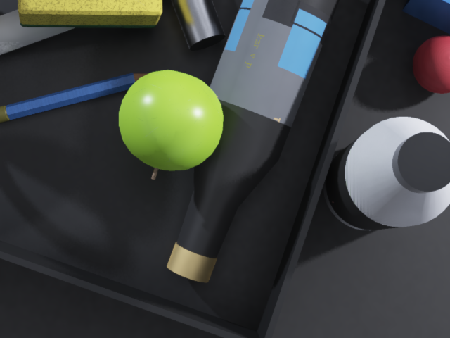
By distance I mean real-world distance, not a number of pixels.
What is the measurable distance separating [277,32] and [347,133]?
0.10 meters

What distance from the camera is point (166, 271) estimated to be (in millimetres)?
550

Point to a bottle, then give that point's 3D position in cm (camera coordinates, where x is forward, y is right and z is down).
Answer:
(252, 117), at (49.8, 1.7, -3.2)

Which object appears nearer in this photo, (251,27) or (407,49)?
(251,27)

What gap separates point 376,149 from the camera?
1.405 ft

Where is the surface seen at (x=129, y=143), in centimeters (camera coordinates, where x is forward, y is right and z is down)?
(46.9, -5.6, -1.5)

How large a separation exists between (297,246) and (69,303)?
174 mm

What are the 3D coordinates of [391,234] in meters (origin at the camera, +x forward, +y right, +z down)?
(0.556, 0.117, 0.046)

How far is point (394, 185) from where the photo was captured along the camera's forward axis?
0.42 meters

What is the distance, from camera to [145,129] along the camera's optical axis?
1.496ft

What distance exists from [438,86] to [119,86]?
0.22 meters

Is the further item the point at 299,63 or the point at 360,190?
the point at 299,63

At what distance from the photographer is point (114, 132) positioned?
559 millimetres

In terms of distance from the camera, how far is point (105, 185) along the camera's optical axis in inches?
21.86

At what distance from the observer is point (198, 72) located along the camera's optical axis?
563 mm

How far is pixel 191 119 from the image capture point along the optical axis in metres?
0.46

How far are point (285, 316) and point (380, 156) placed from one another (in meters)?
0.17
